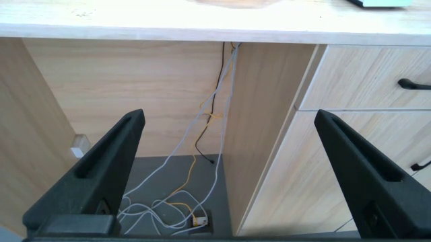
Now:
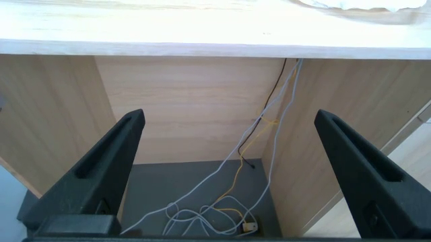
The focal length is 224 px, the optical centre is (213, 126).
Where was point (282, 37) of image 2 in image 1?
[100, 19]
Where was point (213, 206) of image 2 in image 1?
[166, 201]
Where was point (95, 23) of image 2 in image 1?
out of view
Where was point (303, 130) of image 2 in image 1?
[240, 124]
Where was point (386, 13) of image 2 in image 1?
out of view
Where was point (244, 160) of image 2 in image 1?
[201, 155]
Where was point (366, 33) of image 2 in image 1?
[201, 15]
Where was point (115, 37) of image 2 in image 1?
out of view
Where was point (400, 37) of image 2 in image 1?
[235, 19]
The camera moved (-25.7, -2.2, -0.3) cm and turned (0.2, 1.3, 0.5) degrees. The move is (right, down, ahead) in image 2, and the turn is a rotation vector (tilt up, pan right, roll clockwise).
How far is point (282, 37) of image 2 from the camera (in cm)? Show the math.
Match in image 1: (100, 19)
Lens distortion: small
Without the rotation = (100, 19) rotated by (-0.2, -1.3, -0.5) degrees = (93, 20)
Parallax in x = 93 - 282 = -189 px
Pixels from centre = 93 - 213 = -120 px
Depth = (focal length · move right - pixels from centre · move ahead) / parallax = (224 · (-25.7) - (-120) · (-0.3)) / (-189) = (-5756.8 - 36) / (-189) = -5792.8 / (-189) = 30.6 cm
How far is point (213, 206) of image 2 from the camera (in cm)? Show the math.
Match in image 1: (166, 201)
Lens distortion: small
Without the rotation = (166, 201) rotated by (-0.2, -1.3, -0.5) degrees = (161, 203)
Parallax in x = 161 - 213 = -52 px
Pixels from centre = 161 - 213 = -52 px
Depth = (focal length · move right - pixels from centre · move ahead) / parallax = (224 · (-25.7) - (-52) · (-0.3)) / (-52) = (-5756.8 - 15.6) / (-52) = -5772.4 / (-52) = 111.0 cm
